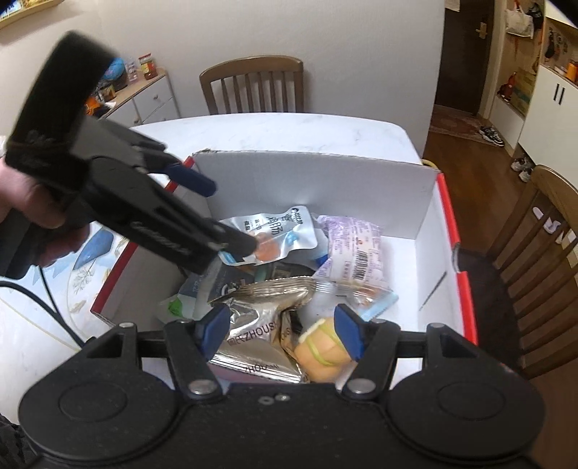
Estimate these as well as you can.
How far is point (155, 185) from me, looking through this camera? -> Approx. 14.4cm
How far is point (459, 329) from me, looking through this camera? -> Approx. 15.0cm
How far is point (287, 462) from me, looking through this camera? -> Approx. 3.6cm
How far is point (512, 191) from me, looking through this camera? -> Approx. 144.0cm
How far is point (399, 262) from me, looking through this camera? -> Approx. 29.6cm
